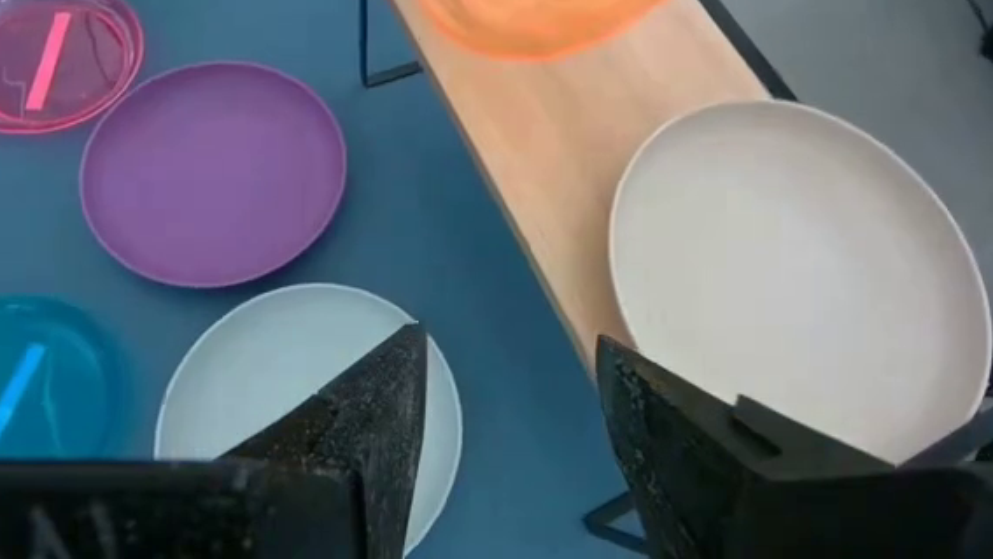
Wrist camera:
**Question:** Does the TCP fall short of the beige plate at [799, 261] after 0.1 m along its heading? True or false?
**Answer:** true

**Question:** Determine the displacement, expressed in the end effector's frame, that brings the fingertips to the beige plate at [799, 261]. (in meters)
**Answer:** right 0.186, then down 0.063, then forward 0.198

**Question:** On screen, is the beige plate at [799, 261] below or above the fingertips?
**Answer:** above

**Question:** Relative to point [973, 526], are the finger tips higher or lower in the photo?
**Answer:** higher

